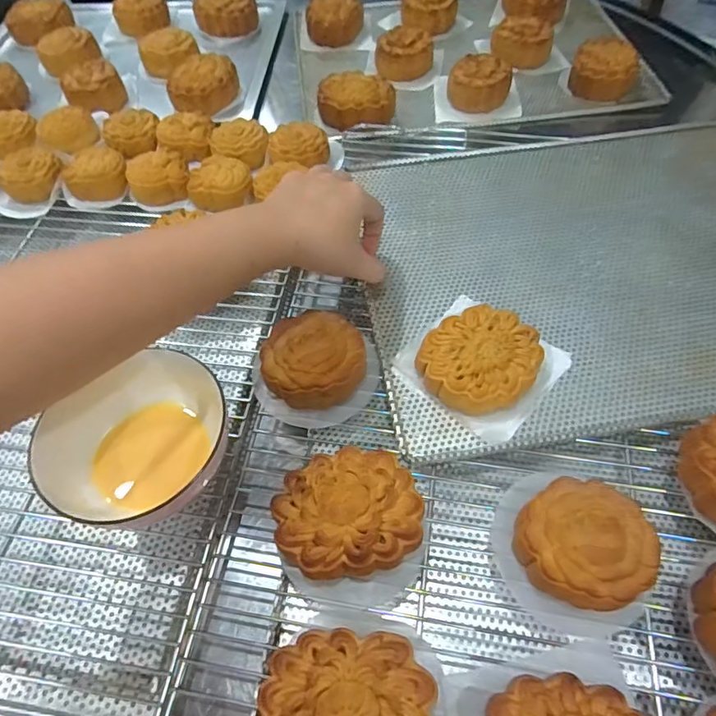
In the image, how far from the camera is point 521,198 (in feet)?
1.635

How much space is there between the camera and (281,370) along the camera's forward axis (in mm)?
365

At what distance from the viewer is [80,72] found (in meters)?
0.634

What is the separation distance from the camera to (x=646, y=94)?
2.053ft

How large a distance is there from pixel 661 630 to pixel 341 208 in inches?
13.54

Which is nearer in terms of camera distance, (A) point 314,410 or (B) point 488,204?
(A) point 314,410

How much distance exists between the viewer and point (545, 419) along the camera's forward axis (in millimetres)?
372

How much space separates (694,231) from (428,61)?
398 mm

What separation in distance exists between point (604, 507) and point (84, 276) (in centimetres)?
30.2

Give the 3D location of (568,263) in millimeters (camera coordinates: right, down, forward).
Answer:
(186, -83, 458)

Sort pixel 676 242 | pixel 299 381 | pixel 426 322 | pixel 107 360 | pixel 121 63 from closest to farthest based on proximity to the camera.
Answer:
pixel 107 360 < pixel 299 381 < pixel 426 322 < pixel 676 242 < pixel 121 63

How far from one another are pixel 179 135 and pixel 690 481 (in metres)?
0.545

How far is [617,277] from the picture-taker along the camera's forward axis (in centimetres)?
44.7

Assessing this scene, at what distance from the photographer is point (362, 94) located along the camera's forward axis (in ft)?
1.933

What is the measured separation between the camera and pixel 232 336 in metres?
0.455

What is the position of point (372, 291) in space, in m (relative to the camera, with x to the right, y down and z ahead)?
(0.012, -0.056, 0.435)

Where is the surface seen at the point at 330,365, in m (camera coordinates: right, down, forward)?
(-0.019, 0.006, 0.367)

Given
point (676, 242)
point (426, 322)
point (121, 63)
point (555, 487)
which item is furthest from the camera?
point (121, 63)

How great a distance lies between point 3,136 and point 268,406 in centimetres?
44.2

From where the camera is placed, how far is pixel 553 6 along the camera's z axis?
0.705m

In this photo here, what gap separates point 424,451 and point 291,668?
0.522 ft

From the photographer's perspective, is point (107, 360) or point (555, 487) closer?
point (107, 360)
